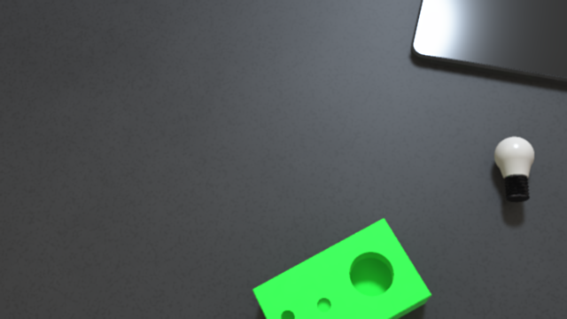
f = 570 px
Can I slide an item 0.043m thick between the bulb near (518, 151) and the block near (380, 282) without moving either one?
yes

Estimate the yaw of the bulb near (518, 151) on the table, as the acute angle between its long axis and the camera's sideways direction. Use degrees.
approximately 86 degrees

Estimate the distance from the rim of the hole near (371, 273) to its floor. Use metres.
approximately 0.017m

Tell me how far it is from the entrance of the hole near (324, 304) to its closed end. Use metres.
approximately 0.003m

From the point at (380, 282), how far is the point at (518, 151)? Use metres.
approximately 0.117m

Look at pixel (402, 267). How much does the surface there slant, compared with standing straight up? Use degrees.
approximately 90 degrees

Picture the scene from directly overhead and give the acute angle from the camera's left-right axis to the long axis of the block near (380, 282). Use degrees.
approximately 27 degrees

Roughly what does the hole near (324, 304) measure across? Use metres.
approximately 0.008m

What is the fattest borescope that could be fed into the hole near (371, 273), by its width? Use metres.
approximately 0.025m

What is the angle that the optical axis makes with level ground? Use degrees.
approximately 67 degrees

